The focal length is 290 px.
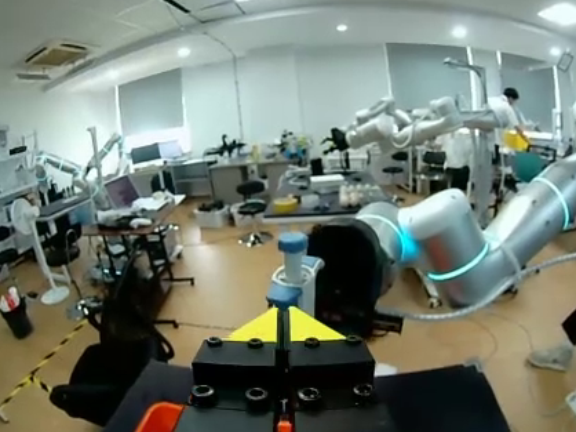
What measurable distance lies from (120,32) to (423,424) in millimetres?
4001

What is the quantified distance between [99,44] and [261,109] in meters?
2.882

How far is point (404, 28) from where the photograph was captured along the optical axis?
3.324 metres

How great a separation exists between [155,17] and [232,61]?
2282mm

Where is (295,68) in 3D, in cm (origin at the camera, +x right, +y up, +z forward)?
(13.9, 248.8, 451.0)

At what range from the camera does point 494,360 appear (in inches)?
45.61

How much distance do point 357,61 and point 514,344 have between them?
4.596 meters

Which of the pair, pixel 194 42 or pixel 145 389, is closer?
pixel 145 389

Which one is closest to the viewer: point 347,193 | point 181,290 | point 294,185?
point 347,193

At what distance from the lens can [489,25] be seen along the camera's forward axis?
2624 millimetres

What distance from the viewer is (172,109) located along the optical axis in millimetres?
5030

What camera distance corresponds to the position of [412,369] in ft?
4.218

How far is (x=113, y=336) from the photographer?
0.745m

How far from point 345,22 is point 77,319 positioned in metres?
4.410

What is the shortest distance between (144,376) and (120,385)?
361 millimetres

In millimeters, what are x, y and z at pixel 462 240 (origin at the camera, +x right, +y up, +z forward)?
(229, -35, 336)

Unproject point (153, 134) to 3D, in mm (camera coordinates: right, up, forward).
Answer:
(-2665, 1592, 5218)

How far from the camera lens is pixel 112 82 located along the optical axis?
14.648 ft

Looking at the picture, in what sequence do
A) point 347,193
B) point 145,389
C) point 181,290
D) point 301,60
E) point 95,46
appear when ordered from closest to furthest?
1. point 145,389
2. point 347,193
3. point 181,290
4. point 95,46
5. point 301,60

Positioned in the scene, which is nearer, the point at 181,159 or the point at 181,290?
the point at 181,290

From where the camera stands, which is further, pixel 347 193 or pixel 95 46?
pixel 95 46

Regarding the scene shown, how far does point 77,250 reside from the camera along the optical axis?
1.826 metres

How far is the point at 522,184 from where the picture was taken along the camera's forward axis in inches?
66.16
